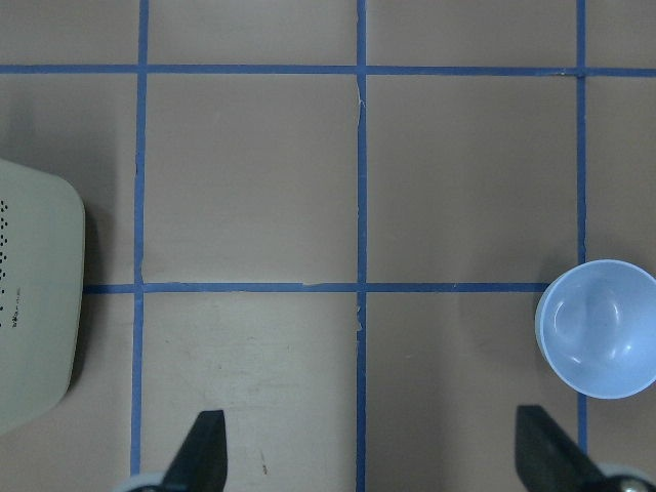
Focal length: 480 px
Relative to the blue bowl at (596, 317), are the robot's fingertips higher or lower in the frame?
lower

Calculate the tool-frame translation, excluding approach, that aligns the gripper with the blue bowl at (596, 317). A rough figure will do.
0.27 meters right / 0.06 meters down

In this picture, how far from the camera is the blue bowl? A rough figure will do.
0.51 meters

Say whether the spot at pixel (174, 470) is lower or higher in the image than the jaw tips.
lower

